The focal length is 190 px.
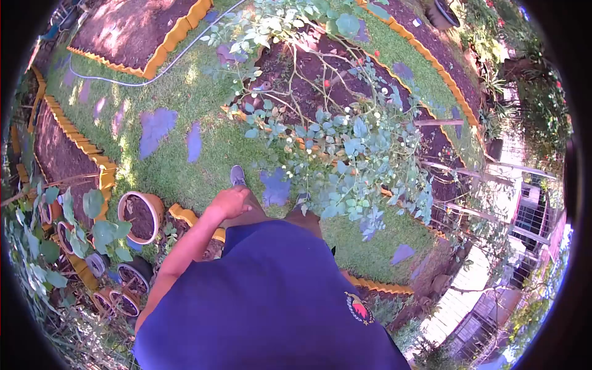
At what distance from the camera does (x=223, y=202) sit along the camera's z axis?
458 mm

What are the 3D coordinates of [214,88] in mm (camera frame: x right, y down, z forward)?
(-585, -724, 1266)

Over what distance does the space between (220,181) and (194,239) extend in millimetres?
1015

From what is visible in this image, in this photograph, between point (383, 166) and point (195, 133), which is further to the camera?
point (195, 133)

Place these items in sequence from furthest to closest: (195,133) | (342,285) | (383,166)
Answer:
(195,133)
(383,166)
(342,285)

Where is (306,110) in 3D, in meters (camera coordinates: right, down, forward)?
(0.124, -0.529, 1.334)

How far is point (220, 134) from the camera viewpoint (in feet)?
4.292

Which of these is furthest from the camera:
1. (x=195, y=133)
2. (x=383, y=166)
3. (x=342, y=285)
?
(x=195, y=133)

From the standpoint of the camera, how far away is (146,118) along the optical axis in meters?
1.160

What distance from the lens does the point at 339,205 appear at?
0.490m

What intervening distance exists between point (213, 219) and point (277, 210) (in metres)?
1.040

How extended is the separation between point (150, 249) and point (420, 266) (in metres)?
3.257

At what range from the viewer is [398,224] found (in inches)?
68.17

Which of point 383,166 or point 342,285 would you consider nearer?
point 342,285

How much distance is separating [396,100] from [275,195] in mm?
1036

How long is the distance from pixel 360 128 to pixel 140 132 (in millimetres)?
1589

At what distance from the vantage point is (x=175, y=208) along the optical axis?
3.994 feet

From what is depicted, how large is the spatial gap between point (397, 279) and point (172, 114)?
9.762 ft

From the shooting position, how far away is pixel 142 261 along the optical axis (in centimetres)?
132.5

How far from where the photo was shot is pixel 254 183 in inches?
54.08

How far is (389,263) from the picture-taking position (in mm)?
1822

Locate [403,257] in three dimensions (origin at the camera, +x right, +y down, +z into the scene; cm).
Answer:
(136.3, 91.4, 183.0)

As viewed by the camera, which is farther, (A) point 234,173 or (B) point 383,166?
(A) point 234,173
